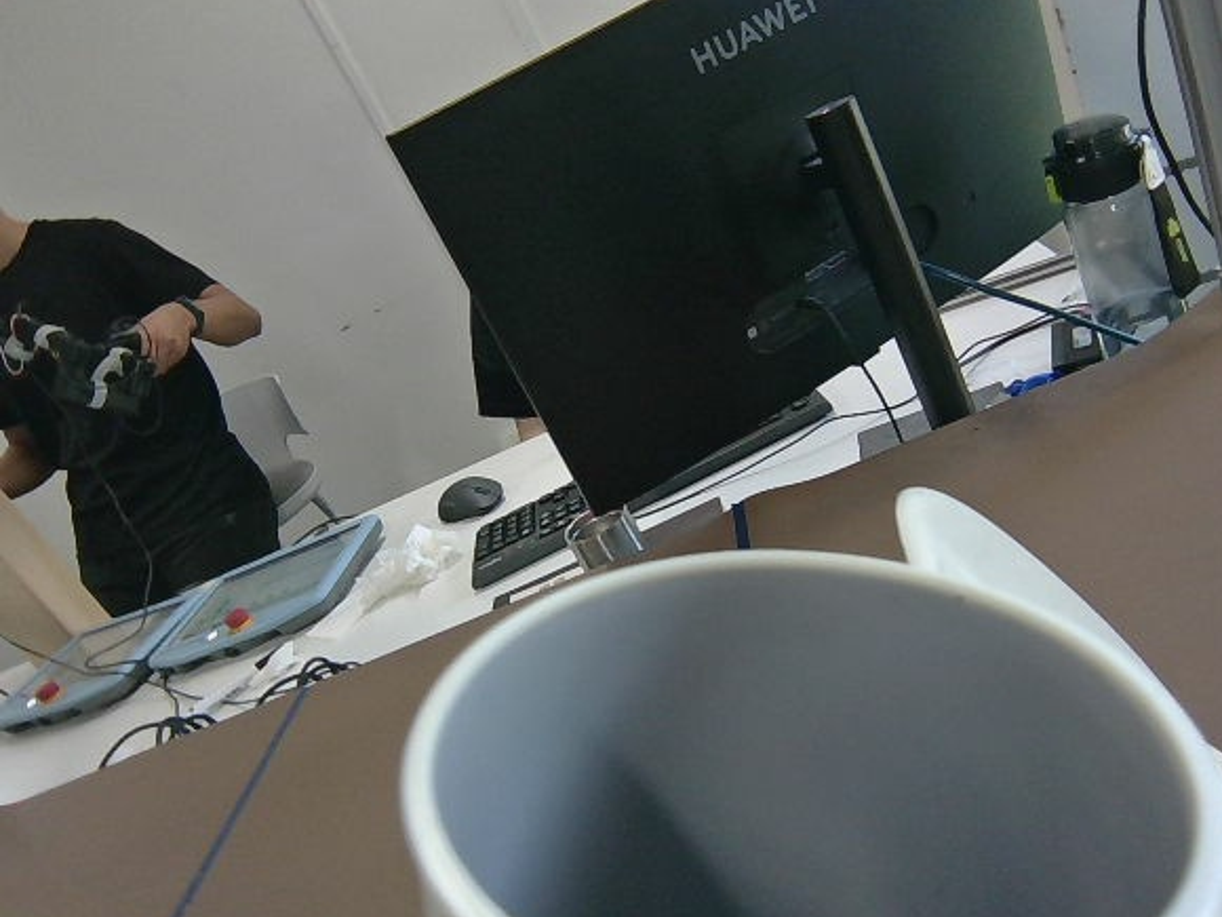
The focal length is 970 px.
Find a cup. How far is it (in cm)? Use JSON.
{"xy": [780, 776], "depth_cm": 14.8}
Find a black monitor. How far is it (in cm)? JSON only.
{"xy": [628, 203], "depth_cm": 70.3}
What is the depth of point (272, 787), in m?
0.704
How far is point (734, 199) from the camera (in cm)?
73.2
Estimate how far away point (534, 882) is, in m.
0.126
